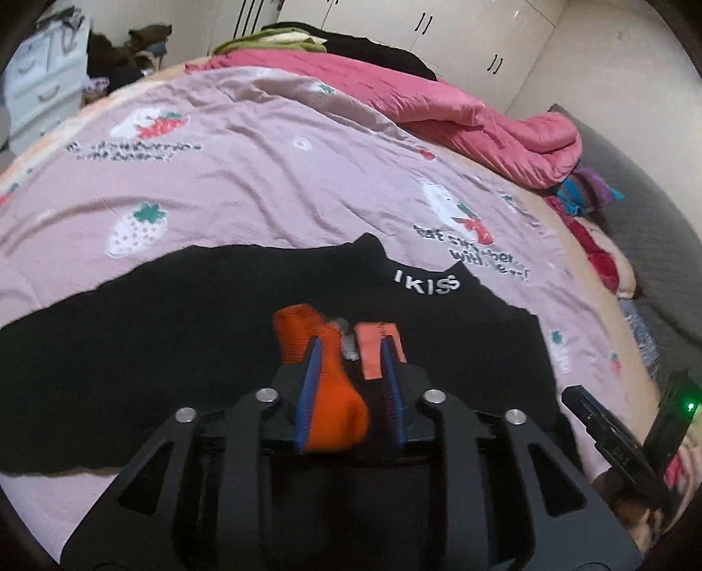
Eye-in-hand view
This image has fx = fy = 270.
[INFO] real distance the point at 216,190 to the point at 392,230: 22.3cm
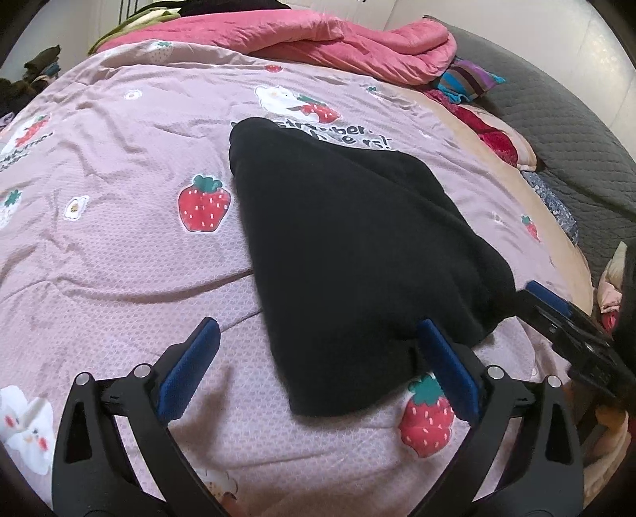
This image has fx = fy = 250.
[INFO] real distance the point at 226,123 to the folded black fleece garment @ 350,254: 26.7cm
